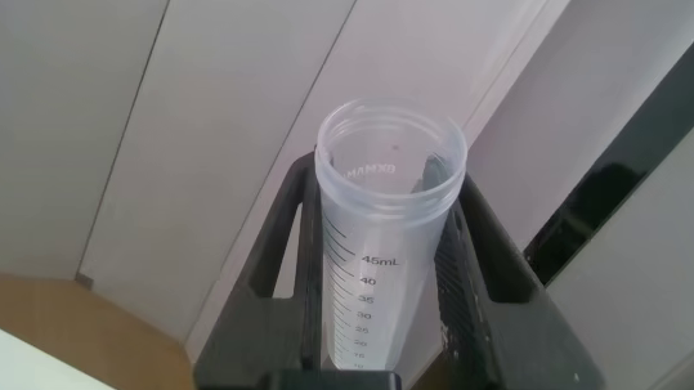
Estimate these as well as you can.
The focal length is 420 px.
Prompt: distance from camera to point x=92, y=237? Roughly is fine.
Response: 47 inches

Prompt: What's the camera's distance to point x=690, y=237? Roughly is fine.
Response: 43 inches

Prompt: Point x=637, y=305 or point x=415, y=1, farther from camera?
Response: point x=637, y=305

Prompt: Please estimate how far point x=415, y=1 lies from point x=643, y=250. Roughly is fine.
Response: 36 inches

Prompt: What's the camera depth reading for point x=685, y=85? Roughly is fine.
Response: 41 inches

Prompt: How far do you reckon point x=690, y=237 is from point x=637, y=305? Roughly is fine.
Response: 9 inches

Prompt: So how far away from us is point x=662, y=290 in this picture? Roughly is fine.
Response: 45 inches

